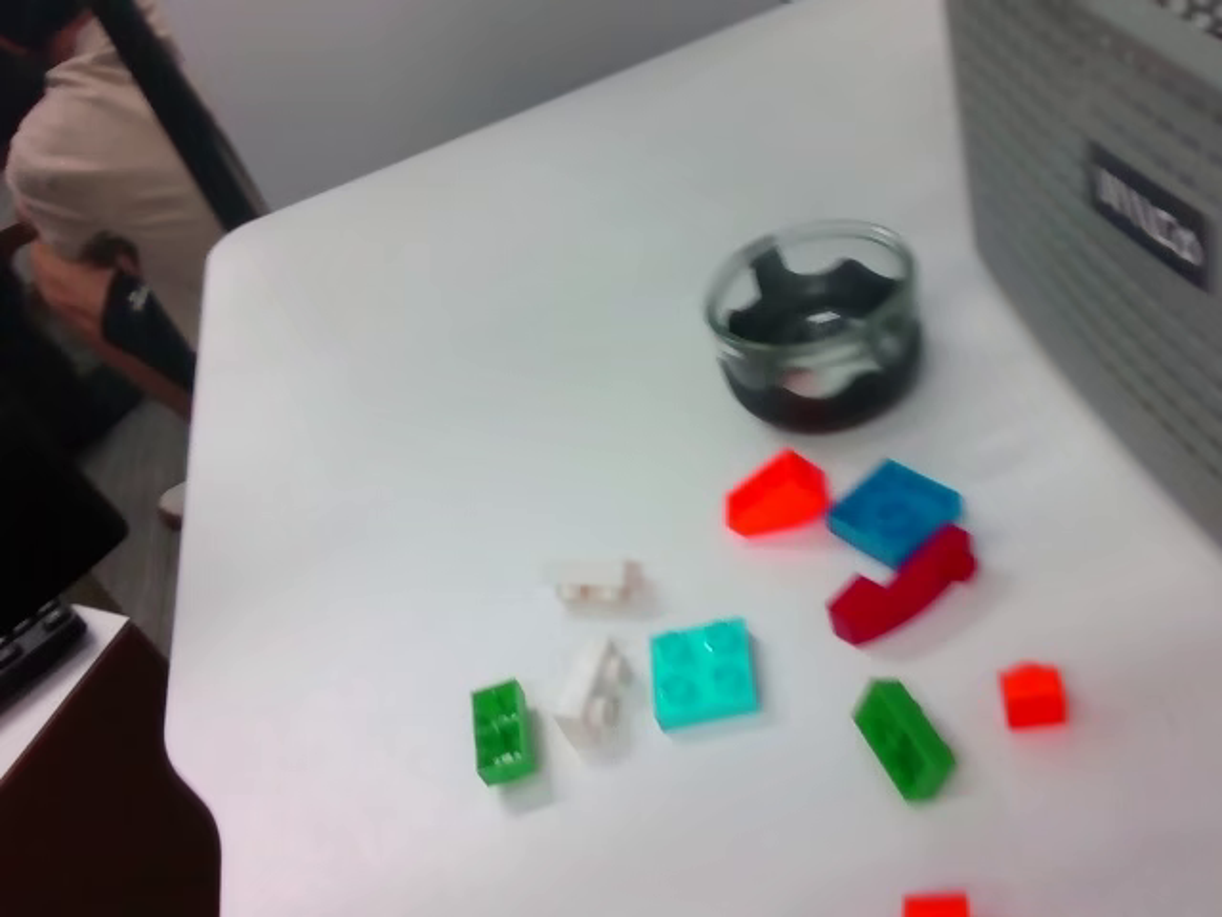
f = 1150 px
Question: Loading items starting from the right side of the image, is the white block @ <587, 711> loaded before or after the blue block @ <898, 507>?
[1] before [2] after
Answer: 2

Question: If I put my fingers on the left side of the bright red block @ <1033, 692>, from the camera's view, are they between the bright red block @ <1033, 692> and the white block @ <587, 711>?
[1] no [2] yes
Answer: 2

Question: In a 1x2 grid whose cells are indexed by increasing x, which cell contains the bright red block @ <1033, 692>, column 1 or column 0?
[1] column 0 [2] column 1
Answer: 2

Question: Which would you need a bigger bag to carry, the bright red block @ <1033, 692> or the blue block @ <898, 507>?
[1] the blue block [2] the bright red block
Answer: 1

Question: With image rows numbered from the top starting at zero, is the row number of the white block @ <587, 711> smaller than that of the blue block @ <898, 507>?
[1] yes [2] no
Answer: 2

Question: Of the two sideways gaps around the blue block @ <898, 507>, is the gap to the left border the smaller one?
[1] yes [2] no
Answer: 2

